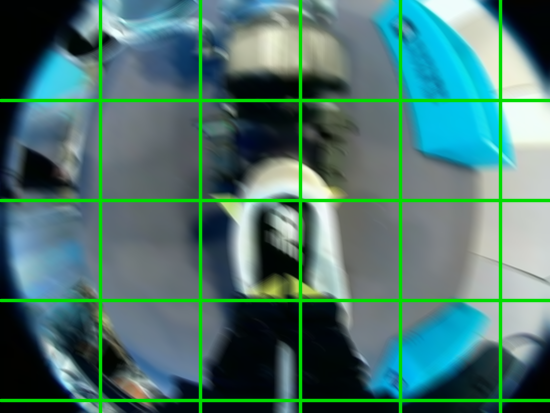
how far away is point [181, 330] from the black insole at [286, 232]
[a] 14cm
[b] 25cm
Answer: [b] 25cm
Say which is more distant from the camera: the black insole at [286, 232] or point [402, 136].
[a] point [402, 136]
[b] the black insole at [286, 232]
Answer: [a] point [402, 136]
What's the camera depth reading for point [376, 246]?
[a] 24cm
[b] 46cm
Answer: [a] 24cm
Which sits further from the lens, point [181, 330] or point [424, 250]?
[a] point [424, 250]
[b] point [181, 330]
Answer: [a] point [424, 250]
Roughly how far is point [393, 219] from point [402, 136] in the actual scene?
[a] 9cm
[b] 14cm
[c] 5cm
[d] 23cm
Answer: [b] 14cm
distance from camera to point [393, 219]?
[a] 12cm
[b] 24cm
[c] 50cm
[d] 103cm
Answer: [b] 24cm
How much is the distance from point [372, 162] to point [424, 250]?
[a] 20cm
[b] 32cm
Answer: [a] 20cm
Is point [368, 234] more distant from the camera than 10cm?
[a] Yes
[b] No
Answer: [a] Yes
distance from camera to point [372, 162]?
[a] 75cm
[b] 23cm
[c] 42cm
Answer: [b] 23cm
